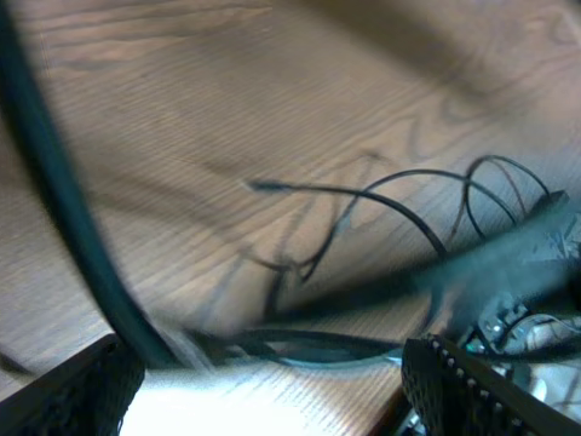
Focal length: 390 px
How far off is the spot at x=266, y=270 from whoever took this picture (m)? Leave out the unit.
0.335
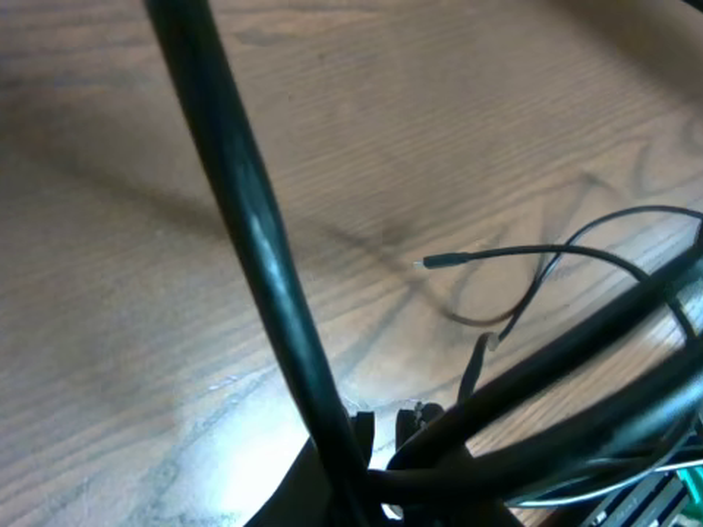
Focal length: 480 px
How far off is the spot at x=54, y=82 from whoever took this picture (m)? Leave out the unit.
0.263
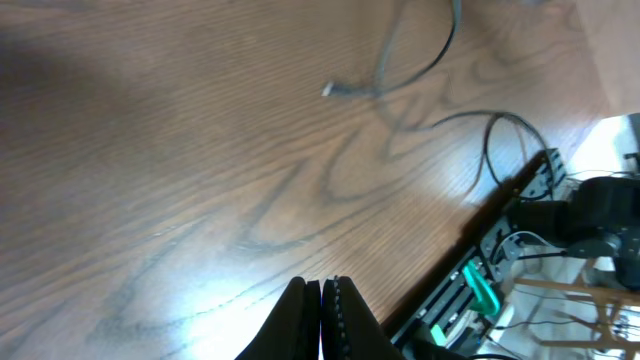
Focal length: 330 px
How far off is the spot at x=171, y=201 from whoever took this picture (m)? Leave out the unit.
0.260
